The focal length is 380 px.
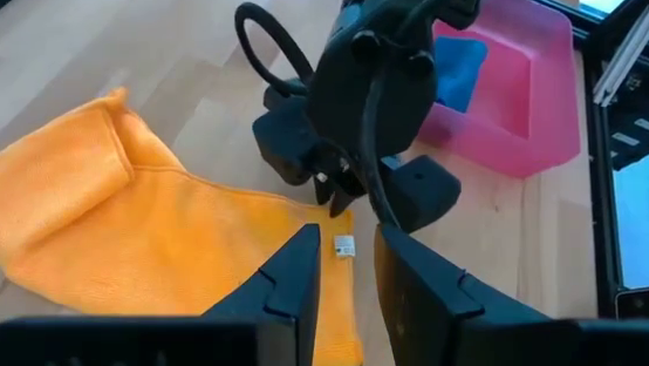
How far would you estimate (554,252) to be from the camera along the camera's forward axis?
42.4 cm

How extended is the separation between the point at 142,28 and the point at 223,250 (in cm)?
28.6

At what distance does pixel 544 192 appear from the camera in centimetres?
46.4

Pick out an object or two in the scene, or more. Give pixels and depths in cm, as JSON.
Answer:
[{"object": "orange towel", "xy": [43, 195], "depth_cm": 31.8}]

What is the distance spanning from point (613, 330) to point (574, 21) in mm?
754

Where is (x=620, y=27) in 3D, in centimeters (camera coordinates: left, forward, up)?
(-44.6, 58.3, 23.4)

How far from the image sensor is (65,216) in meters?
0.310

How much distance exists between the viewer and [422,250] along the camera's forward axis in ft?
0.290

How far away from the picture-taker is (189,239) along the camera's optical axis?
0.331 m

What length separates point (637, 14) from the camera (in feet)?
1.843

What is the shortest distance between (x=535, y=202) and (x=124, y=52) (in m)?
0.501

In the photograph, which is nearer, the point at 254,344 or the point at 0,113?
the point at 254,344

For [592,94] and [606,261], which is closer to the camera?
[606,261]

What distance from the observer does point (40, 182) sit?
1.055 feet

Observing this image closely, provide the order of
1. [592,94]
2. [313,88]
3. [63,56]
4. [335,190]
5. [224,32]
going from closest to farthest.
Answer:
[313,88]
[335,190]
[63,56]
[224,32]
[592,94]

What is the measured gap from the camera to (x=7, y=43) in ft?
1.242

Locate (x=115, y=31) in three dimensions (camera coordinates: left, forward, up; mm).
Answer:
(239, 420, 173)

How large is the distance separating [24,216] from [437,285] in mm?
360
